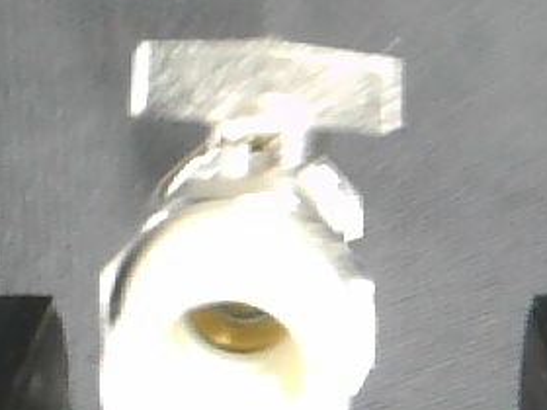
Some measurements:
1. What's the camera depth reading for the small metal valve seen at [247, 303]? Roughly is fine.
0.15 m
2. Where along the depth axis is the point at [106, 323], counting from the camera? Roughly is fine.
0.15 m
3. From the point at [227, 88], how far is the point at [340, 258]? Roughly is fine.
0.04 m
